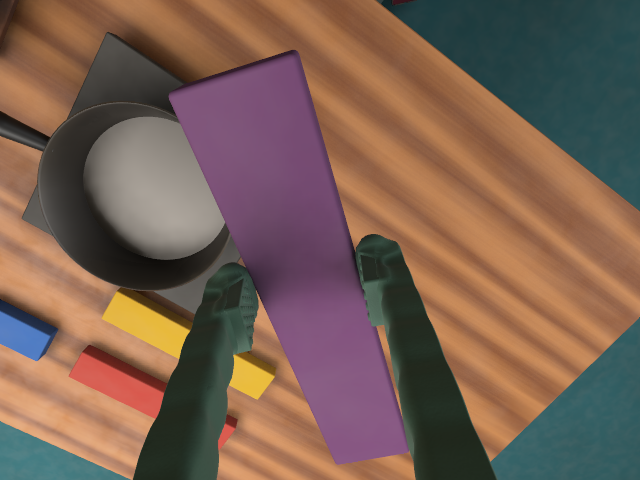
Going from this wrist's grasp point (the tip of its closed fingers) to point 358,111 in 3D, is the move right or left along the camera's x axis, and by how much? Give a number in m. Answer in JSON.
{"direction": "right", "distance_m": 0.047}

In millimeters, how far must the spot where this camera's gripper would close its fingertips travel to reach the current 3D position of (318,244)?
20

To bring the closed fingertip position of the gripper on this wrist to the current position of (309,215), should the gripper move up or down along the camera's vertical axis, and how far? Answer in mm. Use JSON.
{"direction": "up", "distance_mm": 26}

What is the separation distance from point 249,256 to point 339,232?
0.125ft

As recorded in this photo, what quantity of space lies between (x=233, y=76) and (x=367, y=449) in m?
0.207

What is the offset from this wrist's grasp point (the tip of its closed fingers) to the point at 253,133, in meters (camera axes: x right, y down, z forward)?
(-0.017, -0.053, -0.036)

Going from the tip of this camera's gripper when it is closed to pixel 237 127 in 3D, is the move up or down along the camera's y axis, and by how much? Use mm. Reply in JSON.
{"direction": "up", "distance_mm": 55}

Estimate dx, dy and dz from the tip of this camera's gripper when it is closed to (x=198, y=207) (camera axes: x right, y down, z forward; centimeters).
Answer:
(-12.3, -5.1, 24.9)

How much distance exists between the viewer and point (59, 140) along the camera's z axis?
14.03 inches

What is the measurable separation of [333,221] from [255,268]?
0.127ft

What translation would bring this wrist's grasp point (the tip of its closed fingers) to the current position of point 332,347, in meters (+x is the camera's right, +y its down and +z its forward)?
(0.012, 0.035, 0.015)

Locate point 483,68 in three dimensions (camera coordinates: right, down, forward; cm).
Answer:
(47.6, -49.9, 115.5)

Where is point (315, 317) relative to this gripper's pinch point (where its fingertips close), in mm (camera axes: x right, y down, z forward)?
(4, 19, 6)

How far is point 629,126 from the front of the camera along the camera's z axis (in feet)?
3.986

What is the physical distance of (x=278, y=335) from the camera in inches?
7.24

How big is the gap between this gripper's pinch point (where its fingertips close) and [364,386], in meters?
0.071

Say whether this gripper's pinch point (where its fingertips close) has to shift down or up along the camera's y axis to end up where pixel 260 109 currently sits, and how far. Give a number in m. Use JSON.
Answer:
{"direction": "up", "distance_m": 0.060}

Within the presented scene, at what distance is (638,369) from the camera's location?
150.0cm

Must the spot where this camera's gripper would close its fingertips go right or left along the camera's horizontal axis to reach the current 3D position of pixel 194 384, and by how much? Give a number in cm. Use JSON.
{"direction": "left", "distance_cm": 2.6}

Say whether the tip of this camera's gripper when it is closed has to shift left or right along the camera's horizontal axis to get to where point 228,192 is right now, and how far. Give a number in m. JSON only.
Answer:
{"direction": "left", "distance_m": 0.028}
